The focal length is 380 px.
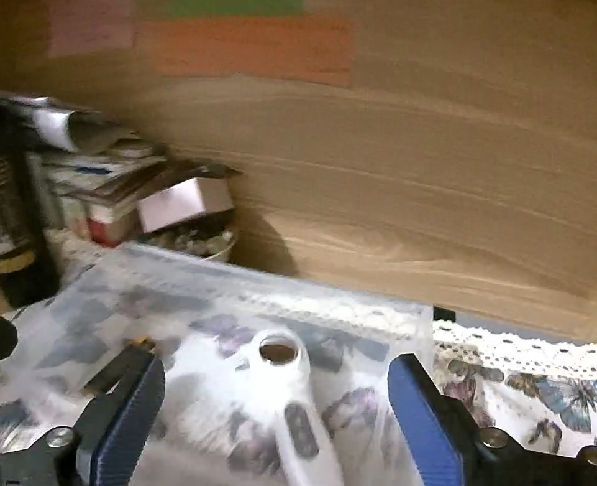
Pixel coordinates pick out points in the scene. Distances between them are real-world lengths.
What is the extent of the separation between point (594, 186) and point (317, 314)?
0.992 ft

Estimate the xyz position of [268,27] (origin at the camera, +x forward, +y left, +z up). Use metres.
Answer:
(0.315, 0.025, 0.200)

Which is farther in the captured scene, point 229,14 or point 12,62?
point 12,62

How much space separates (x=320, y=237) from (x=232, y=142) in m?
0.134

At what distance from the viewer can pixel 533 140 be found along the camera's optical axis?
0.959ft

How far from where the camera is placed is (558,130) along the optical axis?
0.279m

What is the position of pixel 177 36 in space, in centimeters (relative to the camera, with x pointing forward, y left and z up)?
(33.9, 11.9, 21.3)

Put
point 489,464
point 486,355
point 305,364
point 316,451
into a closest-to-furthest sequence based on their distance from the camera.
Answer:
point 489,464, point 316,451, point 305,364, point 486,355

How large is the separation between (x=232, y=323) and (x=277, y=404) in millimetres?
113

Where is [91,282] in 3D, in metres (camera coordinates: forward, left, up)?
(0.348, 0.209, -0.038)

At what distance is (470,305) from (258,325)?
0.229 m

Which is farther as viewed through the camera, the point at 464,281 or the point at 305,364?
the point at 464,281

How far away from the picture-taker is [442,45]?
28.1cm

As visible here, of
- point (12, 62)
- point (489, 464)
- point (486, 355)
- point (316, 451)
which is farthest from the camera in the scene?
point (12, 62)

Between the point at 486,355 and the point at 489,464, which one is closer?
the point at 489,464

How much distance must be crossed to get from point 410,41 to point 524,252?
0.229 m

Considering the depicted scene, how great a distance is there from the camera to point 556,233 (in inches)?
12.63

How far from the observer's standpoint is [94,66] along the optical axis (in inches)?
14.81

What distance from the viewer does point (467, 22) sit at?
0.866 ft

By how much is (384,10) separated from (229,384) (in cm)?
33.2

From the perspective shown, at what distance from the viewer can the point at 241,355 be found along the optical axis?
30.3 centimetres

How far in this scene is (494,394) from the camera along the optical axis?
0.273 metres

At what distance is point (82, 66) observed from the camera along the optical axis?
37.9 cm
